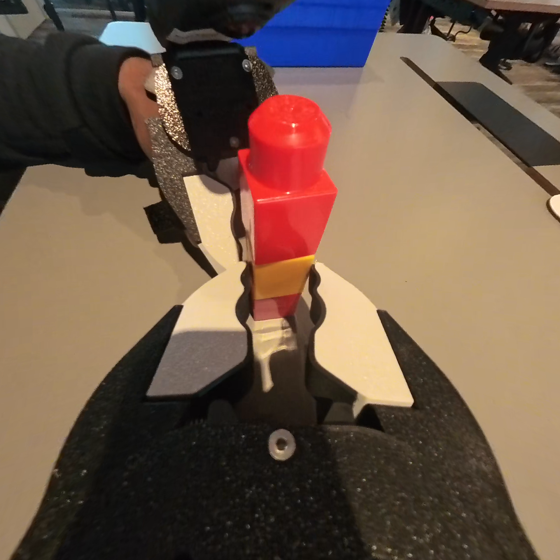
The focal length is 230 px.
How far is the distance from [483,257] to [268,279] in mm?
226

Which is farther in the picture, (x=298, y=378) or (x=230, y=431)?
(x=298, y=378)

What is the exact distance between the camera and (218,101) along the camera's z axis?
0.137m

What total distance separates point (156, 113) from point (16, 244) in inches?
6.39

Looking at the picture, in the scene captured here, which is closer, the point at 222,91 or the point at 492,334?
the point at 222,91

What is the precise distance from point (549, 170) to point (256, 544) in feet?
1.608

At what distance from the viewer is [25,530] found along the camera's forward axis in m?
0.114

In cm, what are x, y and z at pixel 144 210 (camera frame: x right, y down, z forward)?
(-12.9, -6.7, 22.5)

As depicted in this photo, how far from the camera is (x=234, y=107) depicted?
0.459ft

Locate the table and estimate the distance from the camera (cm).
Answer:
(424, 242), 23.0 cm

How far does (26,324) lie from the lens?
163 mm

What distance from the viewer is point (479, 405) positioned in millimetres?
158

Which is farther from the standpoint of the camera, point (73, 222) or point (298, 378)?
point (73, 222)

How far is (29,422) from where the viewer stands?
13.6 centimetres

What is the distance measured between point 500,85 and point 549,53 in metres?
5.056

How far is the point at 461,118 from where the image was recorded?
370 mm

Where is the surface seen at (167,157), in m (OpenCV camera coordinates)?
(-0.066, -0.072, 0.138)

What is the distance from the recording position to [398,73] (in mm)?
447
